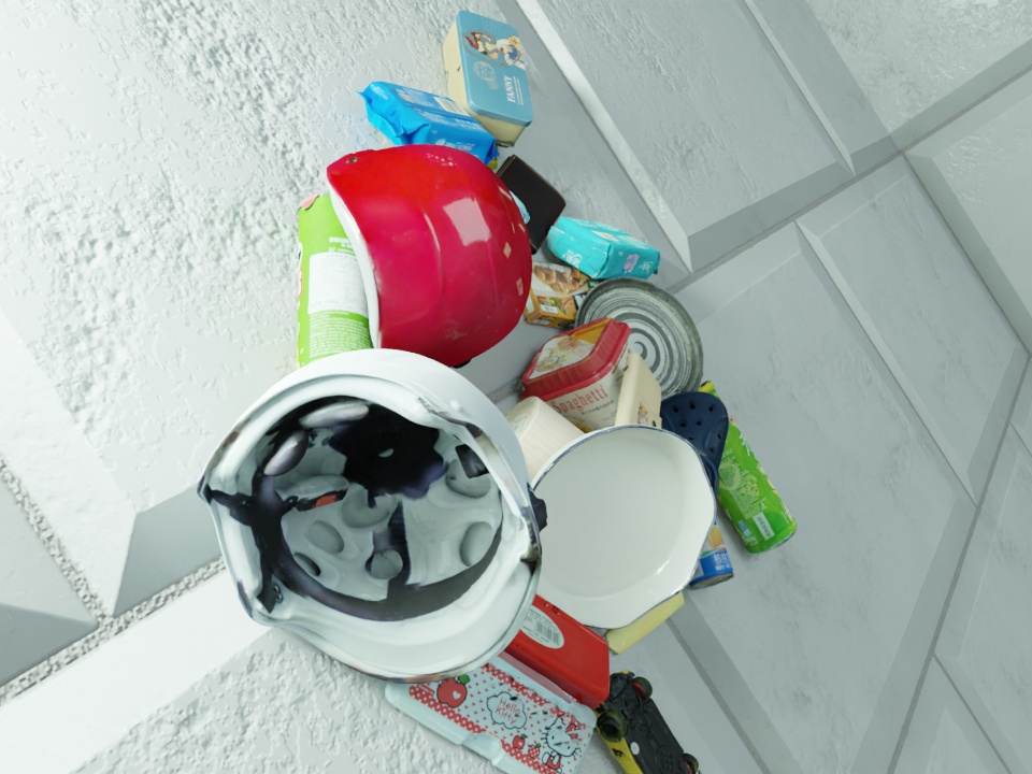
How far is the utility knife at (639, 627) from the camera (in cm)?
102.6
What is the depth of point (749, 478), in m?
1.19
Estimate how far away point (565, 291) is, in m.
1.17
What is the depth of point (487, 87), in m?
1.18
